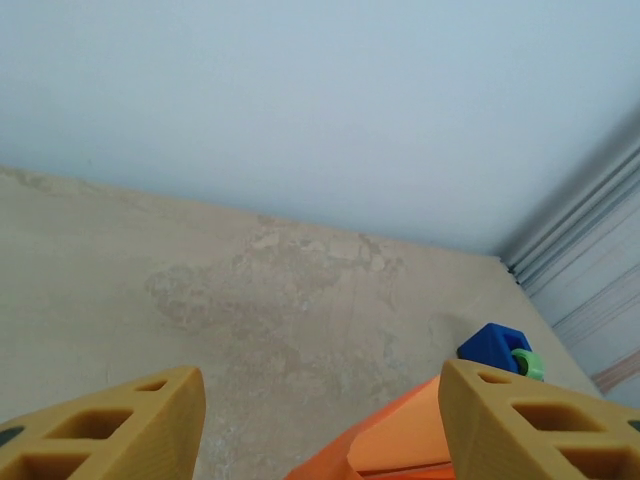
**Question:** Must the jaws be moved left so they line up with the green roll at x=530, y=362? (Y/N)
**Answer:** N

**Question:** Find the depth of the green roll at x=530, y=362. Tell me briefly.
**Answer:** The green roll at x=530, y=362 sits about 44.4 cm away.

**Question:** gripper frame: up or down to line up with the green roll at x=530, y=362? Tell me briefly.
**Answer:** Move the gripper down.

